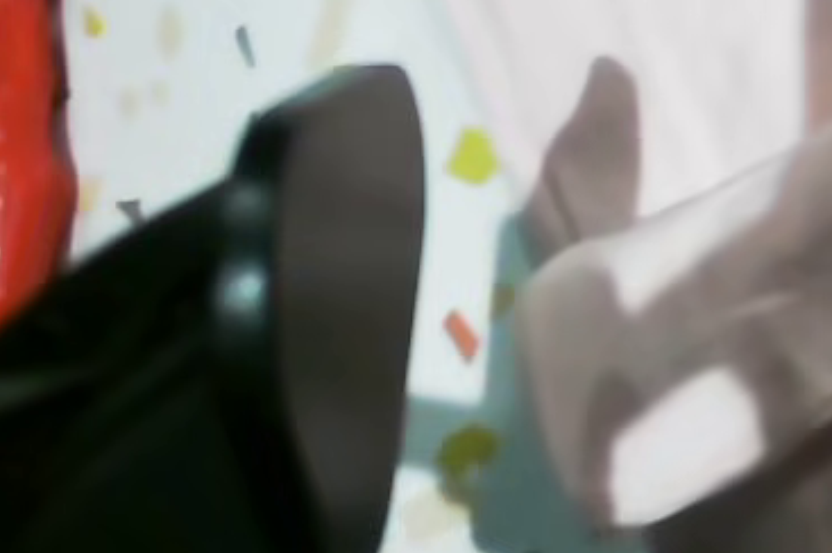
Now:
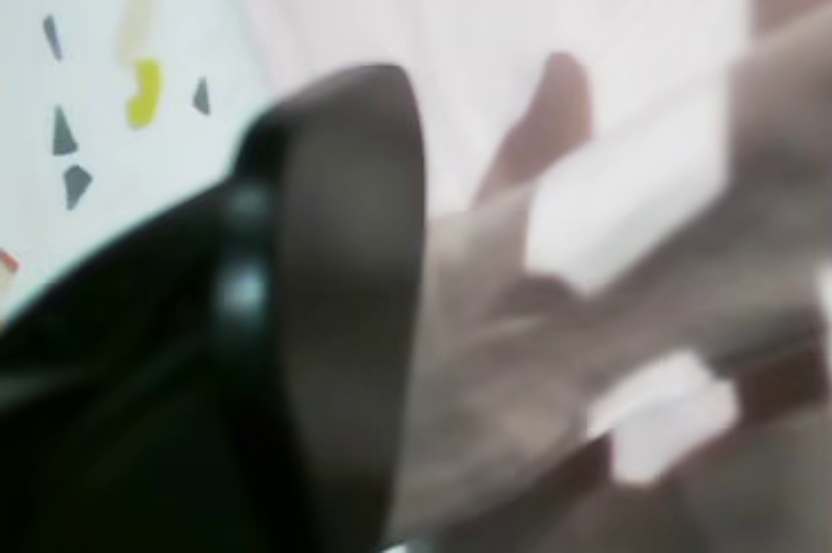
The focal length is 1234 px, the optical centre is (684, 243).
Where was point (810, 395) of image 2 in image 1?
out of view
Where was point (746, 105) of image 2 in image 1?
out of view
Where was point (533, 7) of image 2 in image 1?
out of view
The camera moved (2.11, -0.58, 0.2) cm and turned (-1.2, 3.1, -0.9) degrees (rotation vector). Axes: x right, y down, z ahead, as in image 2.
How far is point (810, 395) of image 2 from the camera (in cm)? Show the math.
In image 1: out of view, so can't triangulate
Depth ≈ 15.4 cm
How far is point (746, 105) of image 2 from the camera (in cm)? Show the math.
In image 1: out of view, so can't triangulate
Depth ≈ 15.1 cm
